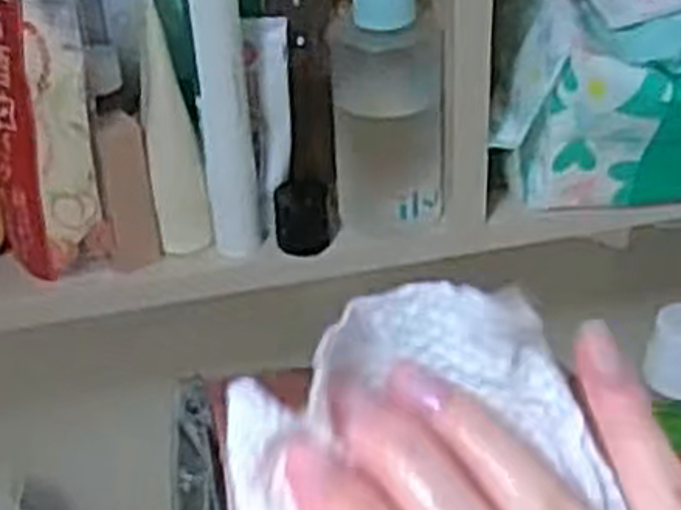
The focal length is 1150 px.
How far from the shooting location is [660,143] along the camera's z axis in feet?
1.720

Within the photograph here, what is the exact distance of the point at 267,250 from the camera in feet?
1.783

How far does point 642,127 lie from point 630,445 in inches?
12.07

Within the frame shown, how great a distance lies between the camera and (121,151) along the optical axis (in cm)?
50.5

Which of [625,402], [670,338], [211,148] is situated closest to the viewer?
[625,402]

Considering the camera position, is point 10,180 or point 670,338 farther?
point 670,338

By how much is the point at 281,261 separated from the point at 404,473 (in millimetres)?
332

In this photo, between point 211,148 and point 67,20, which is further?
point 211,148

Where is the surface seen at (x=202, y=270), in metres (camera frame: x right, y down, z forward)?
(-0.065, 0.007, 0.543)

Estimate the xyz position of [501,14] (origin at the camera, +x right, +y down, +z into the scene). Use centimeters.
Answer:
(7.7, -11.5, 55.6)

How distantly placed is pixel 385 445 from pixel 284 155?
321 millimetres

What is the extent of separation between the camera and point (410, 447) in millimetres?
225

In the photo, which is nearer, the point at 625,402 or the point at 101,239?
the point at 625,402

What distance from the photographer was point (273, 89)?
0.514 m

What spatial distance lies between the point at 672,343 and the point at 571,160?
228 mm

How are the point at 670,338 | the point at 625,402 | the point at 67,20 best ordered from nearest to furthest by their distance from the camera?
the point at 625,402 → the point at 67,20 → the point at 670,338

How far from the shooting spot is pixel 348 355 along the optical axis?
0.241m

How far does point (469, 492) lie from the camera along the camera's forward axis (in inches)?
8.67

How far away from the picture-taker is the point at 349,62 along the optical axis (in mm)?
520

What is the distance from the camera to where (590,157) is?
1.751ft

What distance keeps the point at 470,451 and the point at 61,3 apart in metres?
0.308

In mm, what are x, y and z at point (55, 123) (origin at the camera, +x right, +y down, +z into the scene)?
(-122, -56, 483)

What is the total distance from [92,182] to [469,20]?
17.6 centimetres
